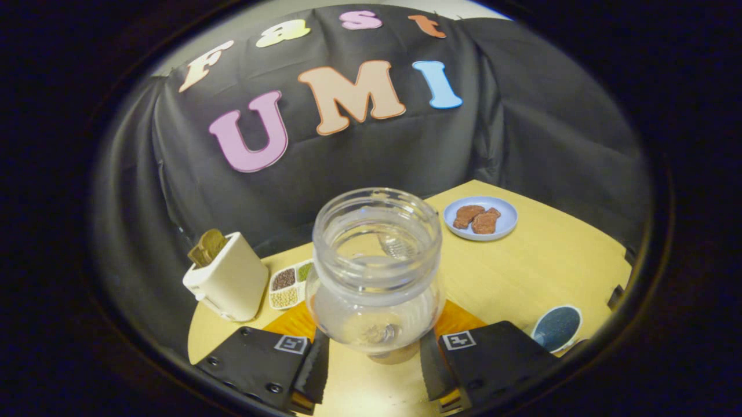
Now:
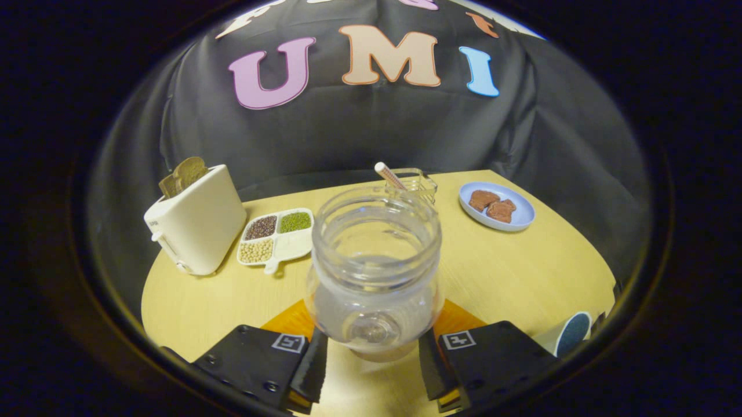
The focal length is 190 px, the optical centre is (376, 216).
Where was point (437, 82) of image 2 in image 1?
[402, 109]
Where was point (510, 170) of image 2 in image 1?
[495, 172]
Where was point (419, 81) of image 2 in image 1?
[386, 114]
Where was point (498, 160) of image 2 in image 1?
[480, 166]
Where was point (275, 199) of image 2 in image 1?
[289, 252]
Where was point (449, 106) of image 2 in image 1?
[420, 129]
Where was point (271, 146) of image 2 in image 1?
[273, 203]
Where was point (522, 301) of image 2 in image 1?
[514, 300]
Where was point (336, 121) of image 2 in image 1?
[322, 171]
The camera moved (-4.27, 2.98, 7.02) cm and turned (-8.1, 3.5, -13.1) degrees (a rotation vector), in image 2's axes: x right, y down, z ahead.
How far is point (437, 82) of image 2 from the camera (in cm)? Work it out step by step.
Match in image 1: (402, 109)
Lens distortion: too large to triangulate
Estimated depth ≈ 46.9 cm
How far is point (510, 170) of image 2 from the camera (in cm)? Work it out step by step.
Match in image 1: (495, 172)
Lens distortion: too large to triangulate
Estimated depth ≈ 77.1 cm
